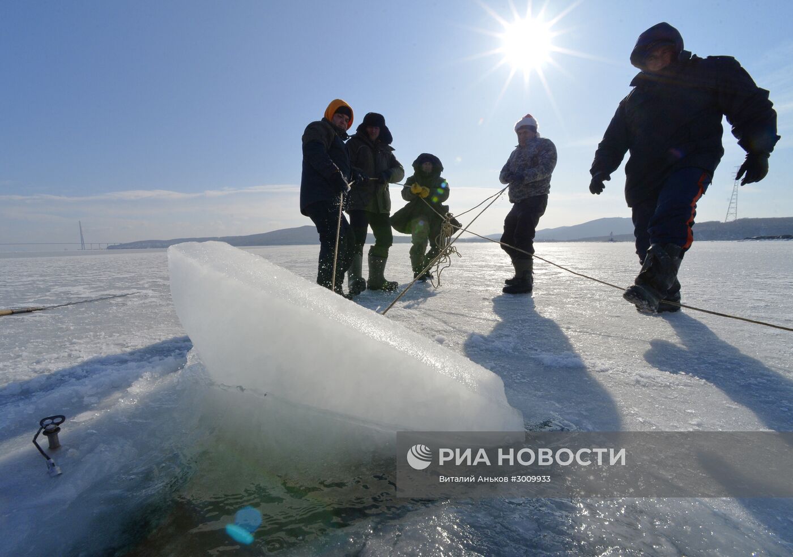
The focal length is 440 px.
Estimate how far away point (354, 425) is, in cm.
147.2
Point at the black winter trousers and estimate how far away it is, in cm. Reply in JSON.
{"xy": [669, 211], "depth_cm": 268.7}
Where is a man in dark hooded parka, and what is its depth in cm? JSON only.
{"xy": [677, 149], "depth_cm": 285.5}
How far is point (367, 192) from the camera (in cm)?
446.8
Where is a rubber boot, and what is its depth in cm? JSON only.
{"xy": [655, 277], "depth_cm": 252.1}
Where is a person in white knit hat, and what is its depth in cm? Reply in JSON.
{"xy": [525, 200], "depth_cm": 410.4}
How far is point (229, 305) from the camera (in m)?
1.49
